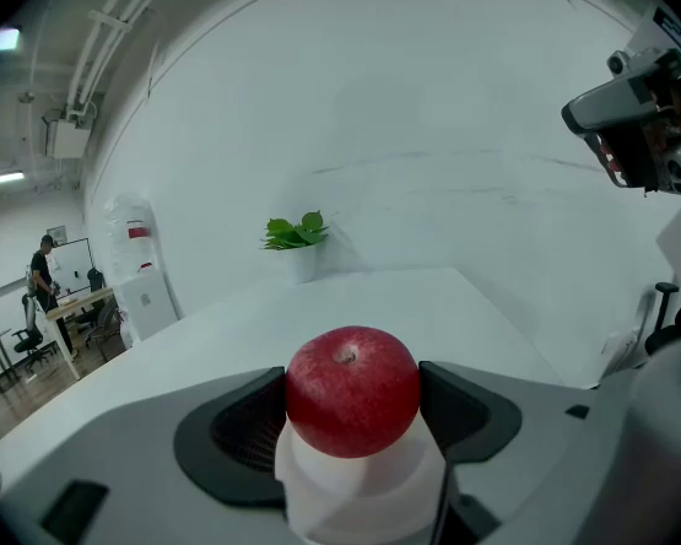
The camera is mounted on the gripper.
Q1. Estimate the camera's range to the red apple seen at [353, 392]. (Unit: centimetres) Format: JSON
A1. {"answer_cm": 8.1}

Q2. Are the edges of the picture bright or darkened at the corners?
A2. Darkened at some corners

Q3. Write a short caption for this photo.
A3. Robot gripper at work in a white room

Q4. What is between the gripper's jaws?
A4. A red apple

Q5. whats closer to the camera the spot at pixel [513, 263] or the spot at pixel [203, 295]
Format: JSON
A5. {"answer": "spot at pixel [513, 263]"}

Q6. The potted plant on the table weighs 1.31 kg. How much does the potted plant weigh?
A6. 1.31 kg

